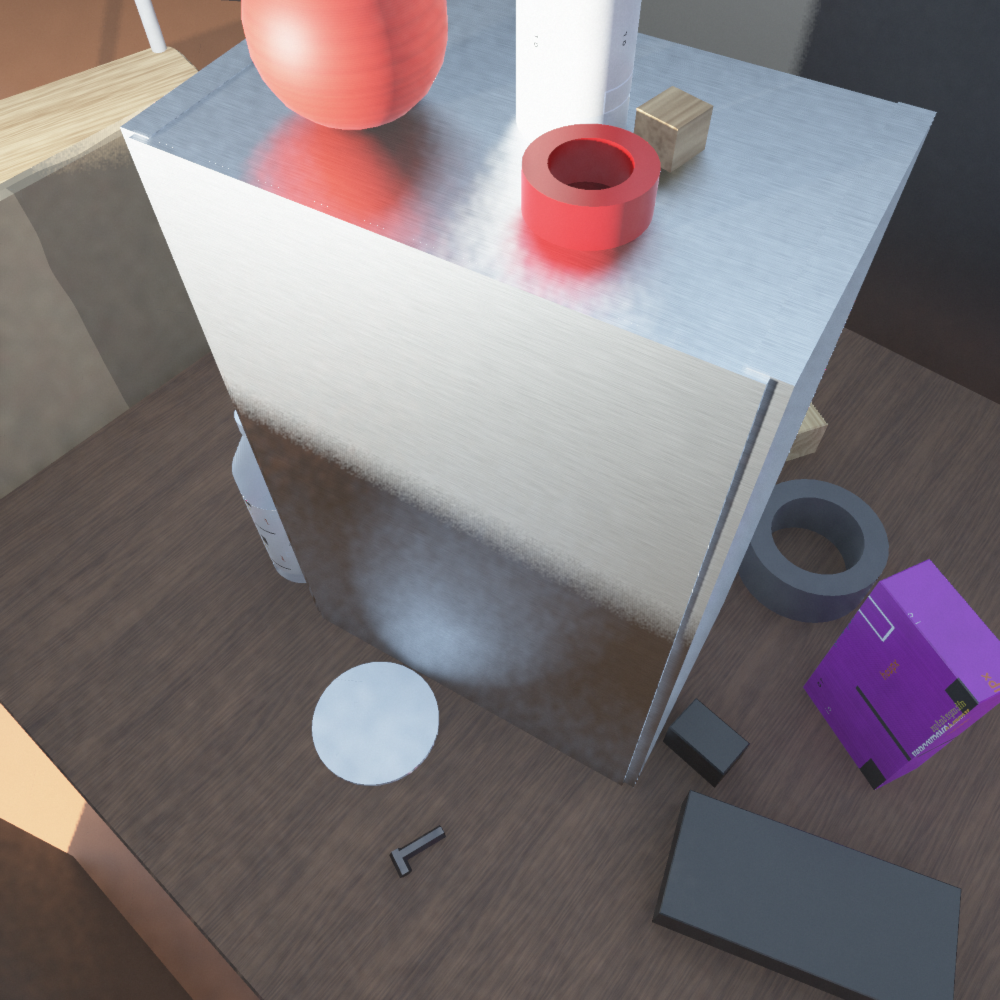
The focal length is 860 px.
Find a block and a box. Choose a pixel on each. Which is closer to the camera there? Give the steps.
Block: at (705, 742), depth ≈ 62.9 cm
Box: at (808, 906), depth ≈ 56.3 cm
Comparison: 56.3 < 62.9
Closer to the camera: box
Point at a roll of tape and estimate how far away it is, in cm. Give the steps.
Pixel: (589, 163)
Edge pixels: (521, 187), (657, 187)
Apparent span = 657 - 521 = 136 px
True span ≈ 4.9 cm
Distance = focal length * true span / apparent span = 860 * 4.9 / 136 = 31.0 cm
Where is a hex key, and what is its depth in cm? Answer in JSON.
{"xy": [414, 849], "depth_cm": 61.3}
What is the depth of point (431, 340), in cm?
35.4
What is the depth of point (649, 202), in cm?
31.1
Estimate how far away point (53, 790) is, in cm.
130.7
